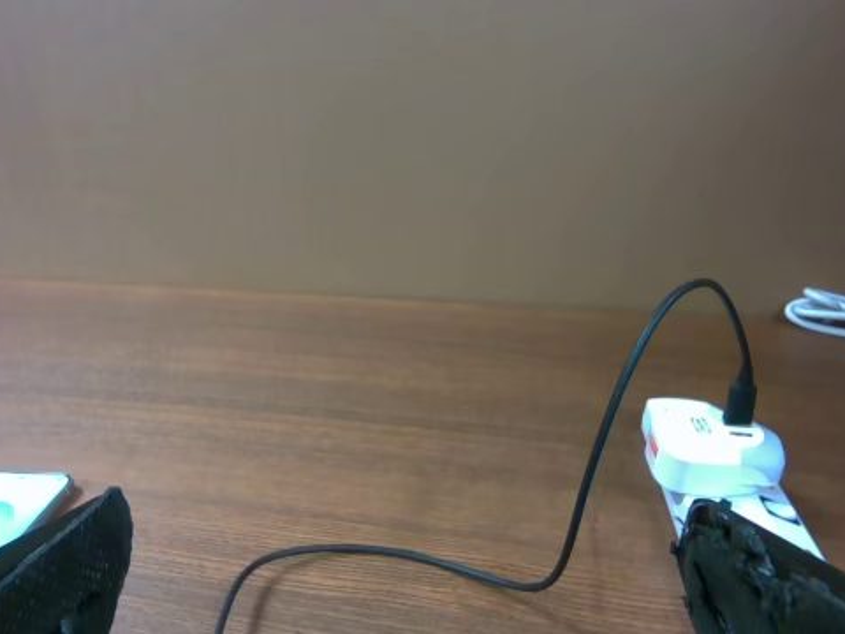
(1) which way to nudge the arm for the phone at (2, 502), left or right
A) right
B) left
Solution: B
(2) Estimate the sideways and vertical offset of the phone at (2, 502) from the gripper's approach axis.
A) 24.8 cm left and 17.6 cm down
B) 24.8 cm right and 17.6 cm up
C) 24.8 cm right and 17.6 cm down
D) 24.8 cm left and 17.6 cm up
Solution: A
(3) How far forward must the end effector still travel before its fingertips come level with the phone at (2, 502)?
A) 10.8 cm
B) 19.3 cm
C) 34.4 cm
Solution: B
